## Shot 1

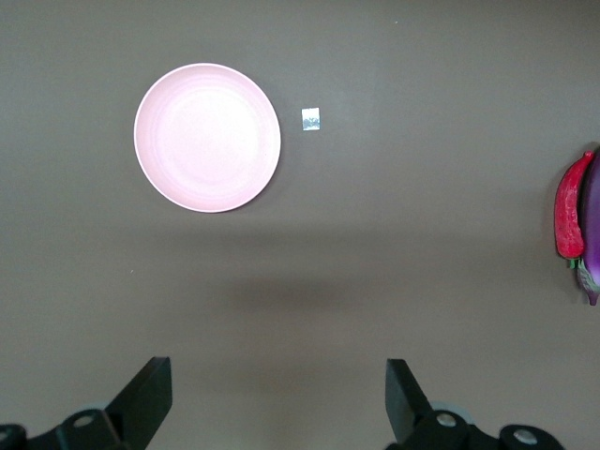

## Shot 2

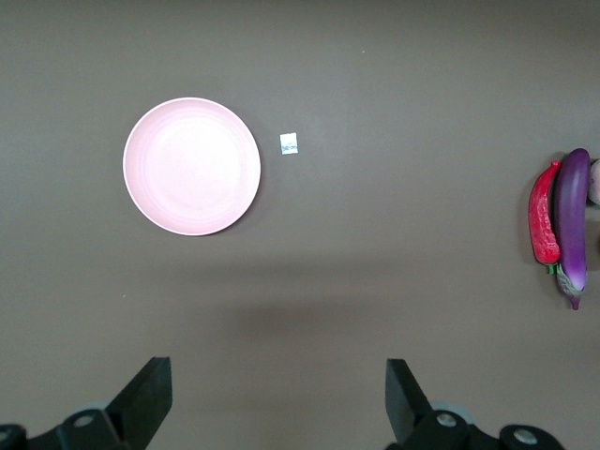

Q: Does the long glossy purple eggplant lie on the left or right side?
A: right
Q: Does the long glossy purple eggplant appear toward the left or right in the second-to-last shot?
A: right
